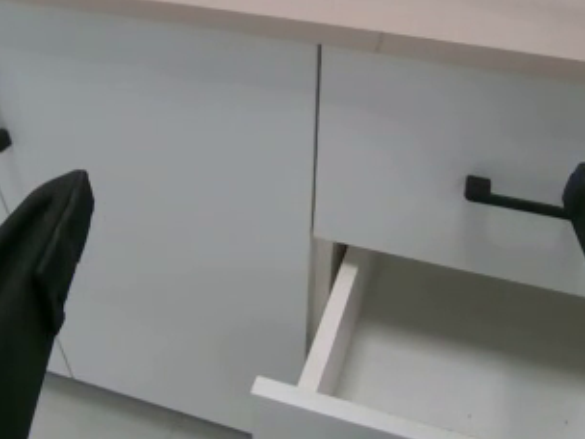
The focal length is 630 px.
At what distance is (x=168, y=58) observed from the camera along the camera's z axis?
21.92 inches

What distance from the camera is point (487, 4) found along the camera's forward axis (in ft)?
1.69

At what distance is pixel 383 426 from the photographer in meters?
0.49

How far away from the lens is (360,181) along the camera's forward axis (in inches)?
23.04

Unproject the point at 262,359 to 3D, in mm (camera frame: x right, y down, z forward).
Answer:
(-39, 178, 801)

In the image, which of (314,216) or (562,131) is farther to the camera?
(314,216)

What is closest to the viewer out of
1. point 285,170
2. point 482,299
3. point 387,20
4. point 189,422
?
point 387,20

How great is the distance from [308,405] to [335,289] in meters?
0.17

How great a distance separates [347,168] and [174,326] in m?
0.36

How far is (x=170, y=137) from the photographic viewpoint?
2.015ft

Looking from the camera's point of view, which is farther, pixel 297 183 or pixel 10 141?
pixel 10 141

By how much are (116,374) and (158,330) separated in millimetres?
160

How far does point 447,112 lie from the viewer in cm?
51.6

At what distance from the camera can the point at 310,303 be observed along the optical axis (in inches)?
28.13

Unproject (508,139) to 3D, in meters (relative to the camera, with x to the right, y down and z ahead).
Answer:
(0.175, -0.065, 0.516)

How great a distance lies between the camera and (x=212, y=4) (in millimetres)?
501

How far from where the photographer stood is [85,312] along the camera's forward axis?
2.790 feet

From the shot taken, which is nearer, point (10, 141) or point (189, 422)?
point (10, 141)

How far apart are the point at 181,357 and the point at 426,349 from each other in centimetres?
32.6

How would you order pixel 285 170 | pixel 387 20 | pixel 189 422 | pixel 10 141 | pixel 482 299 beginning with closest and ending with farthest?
pixel 387 20 → pixel 285 170 → pixel 10 141 → pixel 482 299 → pixel 189 422

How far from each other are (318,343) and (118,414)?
0.57 metres

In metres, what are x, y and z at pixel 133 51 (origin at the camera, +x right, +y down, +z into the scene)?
(-0.141, -0.149, 0.561)

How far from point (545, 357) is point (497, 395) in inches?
3.43
